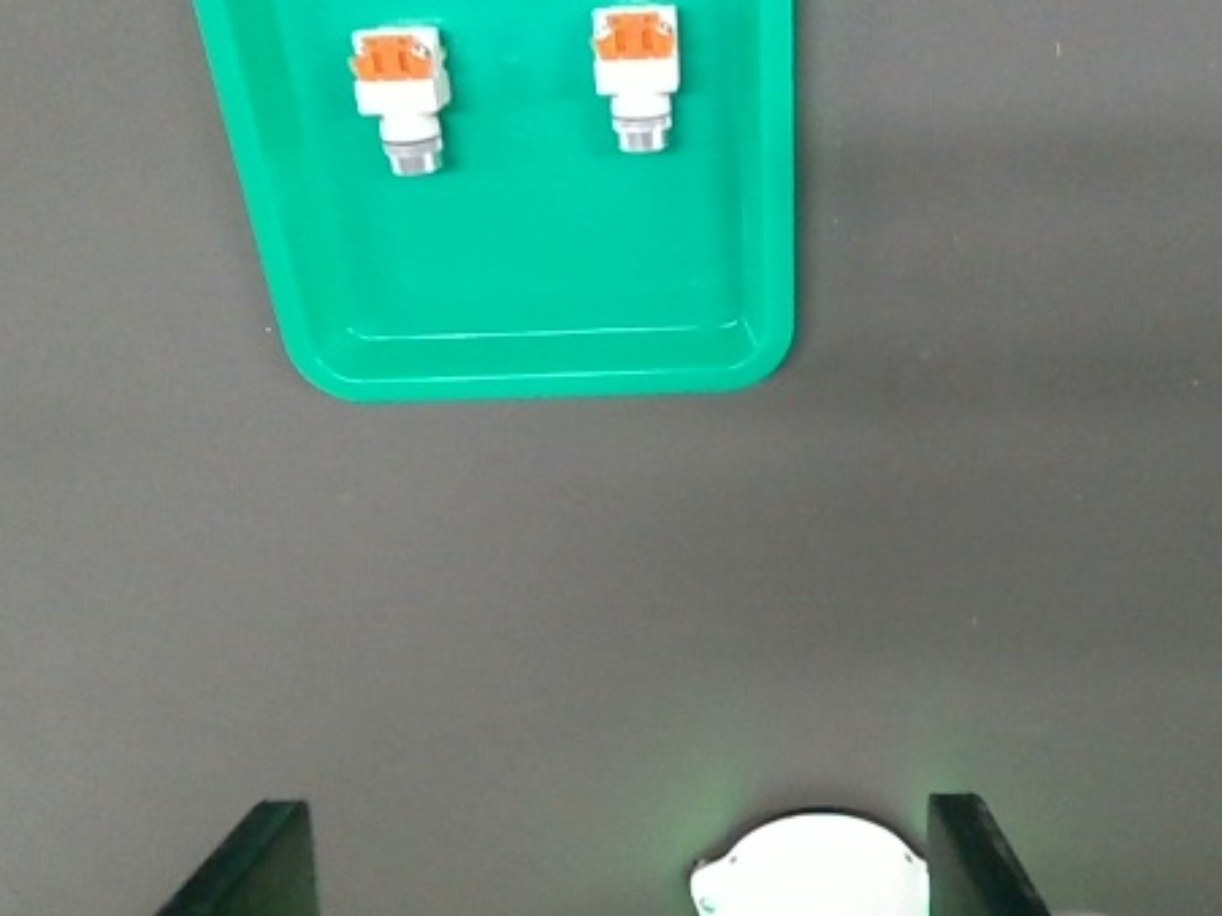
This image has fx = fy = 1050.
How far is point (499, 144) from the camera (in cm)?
51.6
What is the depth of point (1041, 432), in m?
0.58
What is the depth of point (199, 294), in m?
0.56
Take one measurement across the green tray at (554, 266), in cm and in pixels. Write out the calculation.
Actual span ≈ 26.3 cm
Opposite edges: (223, 104), (792, 104)
Apparent span = 792 - 223 = 569 px
